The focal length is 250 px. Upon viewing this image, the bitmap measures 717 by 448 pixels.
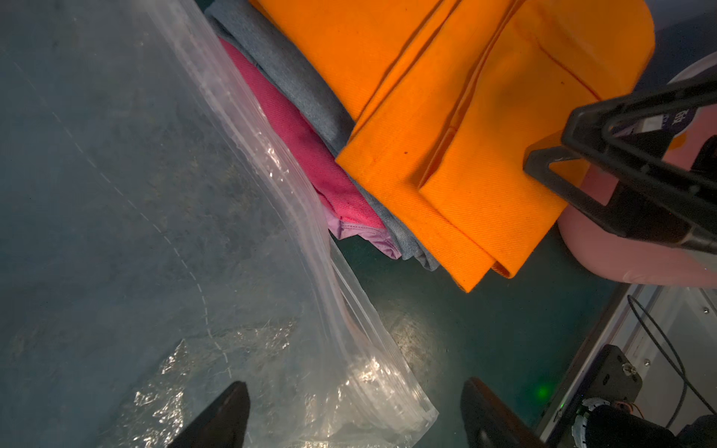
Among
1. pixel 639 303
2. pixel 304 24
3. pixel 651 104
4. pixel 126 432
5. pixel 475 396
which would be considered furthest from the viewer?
pixel 639 303

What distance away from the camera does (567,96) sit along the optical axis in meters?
0.192

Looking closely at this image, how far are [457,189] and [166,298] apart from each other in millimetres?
244

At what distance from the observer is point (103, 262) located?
0.196 m

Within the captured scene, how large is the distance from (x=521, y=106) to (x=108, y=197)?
324 millimetres

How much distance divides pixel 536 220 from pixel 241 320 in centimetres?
25.1

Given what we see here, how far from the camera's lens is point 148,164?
0.207m

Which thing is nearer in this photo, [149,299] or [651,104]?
[651,104]

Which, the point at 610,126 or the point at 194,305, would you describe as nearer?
the point at 610,126

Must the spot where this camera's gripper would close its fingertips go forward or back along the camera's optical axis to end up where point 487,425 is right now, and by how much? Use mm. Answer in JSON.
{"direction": "back", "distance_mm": 21}

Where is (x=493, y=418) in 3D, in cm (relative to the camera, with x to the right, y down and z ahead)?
(3.9, 5.0, 7.1)

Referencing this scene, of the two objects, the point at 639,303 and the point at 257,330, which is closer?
the point at 257,330

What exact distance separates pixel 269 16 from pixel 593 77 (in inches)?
9.65

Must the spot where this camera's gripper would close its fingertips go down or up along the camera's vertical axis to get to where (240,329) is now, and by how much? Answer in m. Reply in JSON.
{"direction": "down", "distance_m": 0.030}

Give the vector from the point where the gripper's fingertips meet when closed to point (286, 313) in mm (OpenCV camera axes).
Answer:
(-64, 20, 135)

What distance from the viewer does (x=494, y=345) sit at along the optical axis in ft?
0.954

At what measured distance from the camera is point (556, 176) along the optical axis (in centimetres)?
17.0

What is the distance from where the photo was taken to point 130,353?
197mm

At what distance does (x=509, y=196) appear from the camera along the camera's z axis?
0.182 meters

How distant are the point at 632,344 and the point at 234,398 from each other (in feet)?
1.659

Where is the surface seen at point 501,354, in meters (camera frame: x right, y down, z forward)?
(0.171, 0.135, 0.293)

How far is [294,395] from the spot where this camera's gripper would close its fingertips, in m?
0.168

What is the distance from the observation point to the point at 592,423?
287mm

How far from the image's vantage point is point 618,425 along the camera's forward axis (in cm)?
27.1

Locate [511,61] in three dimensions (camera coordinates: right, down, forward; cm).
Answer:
(11.6, -11.8, 18.5)

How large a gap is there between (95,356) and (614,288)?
0.582 metres

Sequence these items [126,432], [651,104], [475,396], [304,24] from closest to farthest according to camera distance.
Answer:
[475,396] < [651,104] < [304,24] < [126,432]
